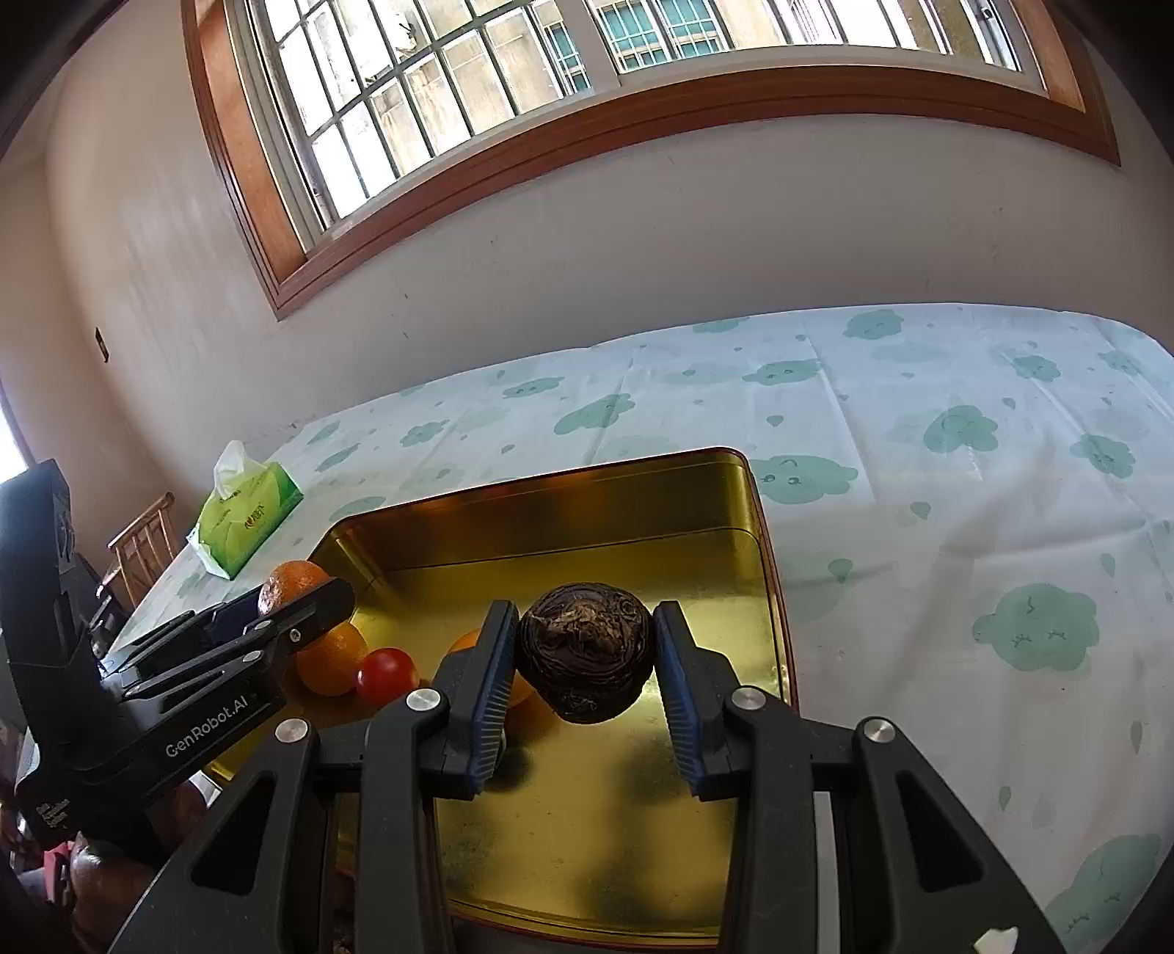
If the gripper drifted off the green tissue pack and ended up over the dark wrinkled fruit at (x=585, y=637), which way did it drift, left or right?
Right.
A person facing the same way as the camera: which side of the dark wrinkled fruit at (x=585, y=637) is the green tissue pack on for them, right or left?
Left.
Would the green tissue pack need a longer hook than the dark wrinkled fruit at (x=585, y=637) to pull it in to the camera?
Yes.
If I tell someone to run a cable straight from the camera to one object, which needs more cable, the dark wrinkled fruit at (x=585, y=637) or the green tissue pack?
The green tissue pack.
